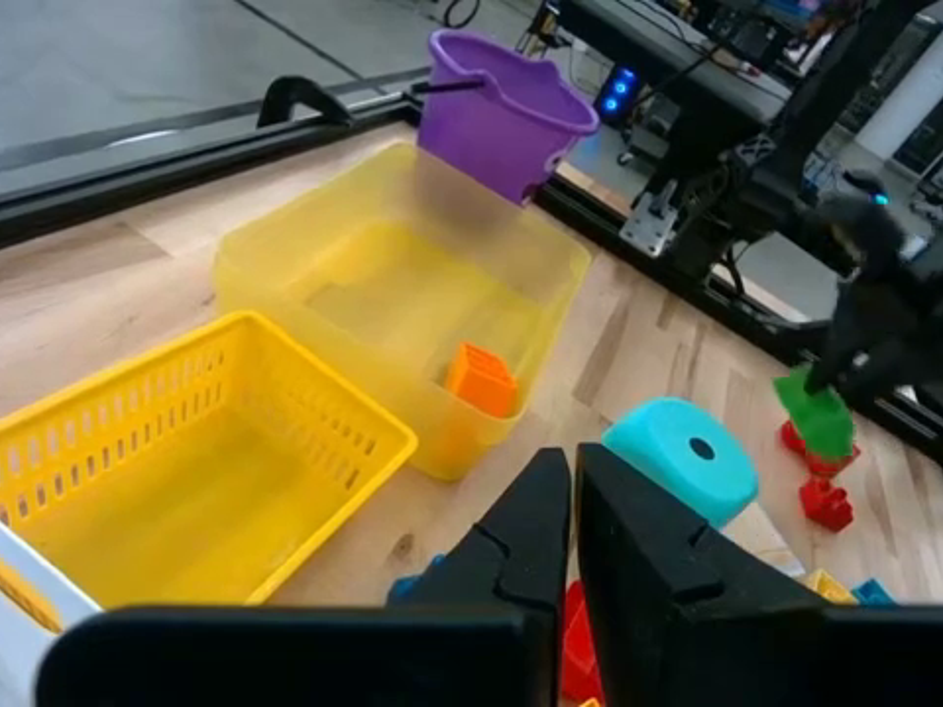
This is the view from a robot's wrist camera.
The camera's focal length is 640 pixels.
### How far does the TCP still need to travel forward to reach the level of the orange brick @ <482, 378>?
Approximately 0.24 m.

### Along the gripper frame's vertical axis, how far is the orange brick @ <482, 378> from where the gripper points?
The gripper should go 0.08 m down.

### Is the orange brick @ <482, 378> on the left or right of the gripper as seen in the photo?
From what I can see, left.

